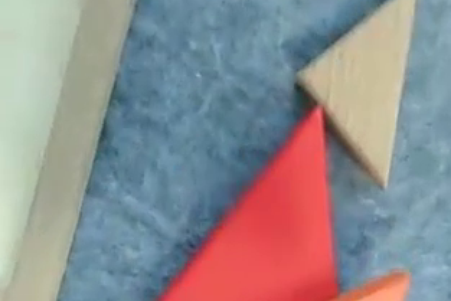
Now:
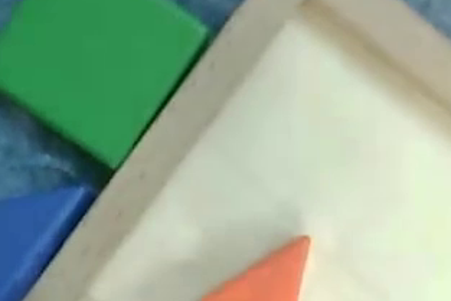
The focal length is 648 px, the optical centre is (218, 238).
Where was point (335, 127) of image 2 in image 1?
out of view
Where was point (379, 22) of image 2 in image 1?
out of view
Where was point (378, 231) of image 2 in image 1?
out of view
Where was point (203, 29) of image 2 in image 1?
out of view
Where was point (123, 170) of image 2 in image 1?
out of view
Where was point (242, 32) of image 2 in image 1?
out of view
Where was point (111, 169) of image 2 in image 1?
out of view
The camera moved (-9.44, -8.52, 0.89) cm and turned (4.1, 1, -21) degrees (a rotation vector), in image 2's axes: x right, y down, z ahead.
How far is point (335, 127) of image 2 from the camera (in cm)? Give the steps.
Match in image 1: out of view, so can't triangulate
Depth by eye ≈ 14.2 cm
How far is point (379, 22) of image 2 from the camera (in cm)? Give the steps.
Match in image 1: out of view, so can't triangulate
Depth by eye ≈ 13.3 cm
